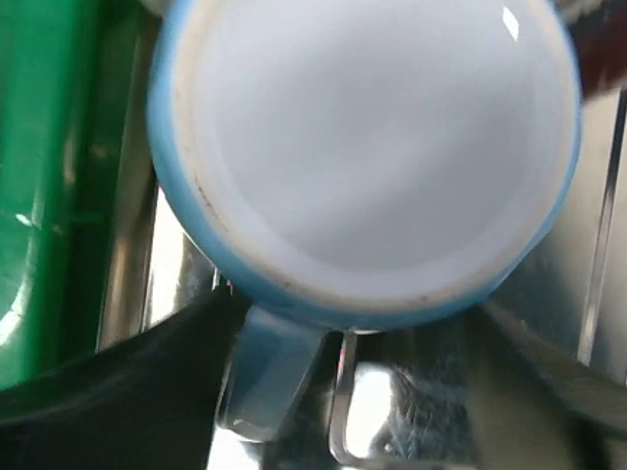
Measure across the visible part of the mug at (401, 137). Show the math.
Real size ≈ 7.2 cm
Edges: (167, 197), (579, 92)
Size in the image = sqrt((579 - 167)^2 + (197 - 92)^2) = 425 px
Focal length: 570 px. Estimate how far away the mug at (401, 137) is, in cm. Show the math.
Distance from the camera = focal length * real size / size in the image = 570 * 7.2 / 425 = 9.7 cm
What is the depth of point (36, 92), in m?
0.113
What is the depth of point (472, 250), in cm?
9.4
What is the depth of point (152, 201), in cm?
17.4
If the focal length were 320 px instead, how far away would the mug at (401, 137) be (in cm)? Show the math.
Distance from the camera = focal length * real size / size in the image = 320 * 7.2 / 425 = 5.4 cm
